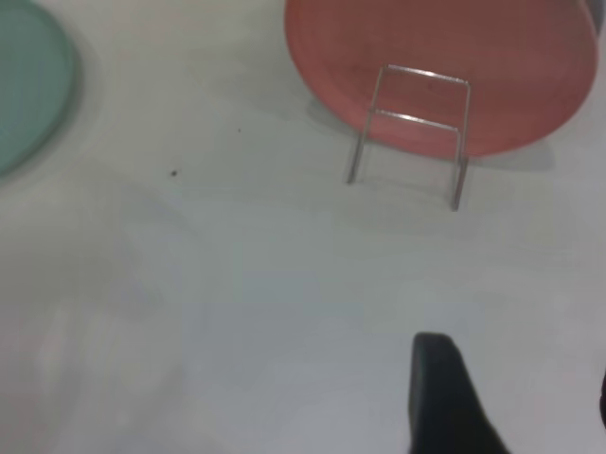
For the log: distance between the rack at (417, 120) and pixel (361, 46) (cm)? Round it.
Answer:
approximately 7 cm
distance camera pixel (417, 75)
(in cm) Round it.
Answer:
approximately 43 cm
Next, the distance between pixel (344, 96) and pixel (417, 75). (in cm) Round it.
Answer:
approximately 6 cm
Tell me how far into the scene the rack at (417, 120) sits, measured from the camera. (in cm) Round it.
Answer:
approximately 45 cm
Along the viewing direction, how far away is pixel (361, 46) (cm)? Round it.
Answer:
approximately 42 cm
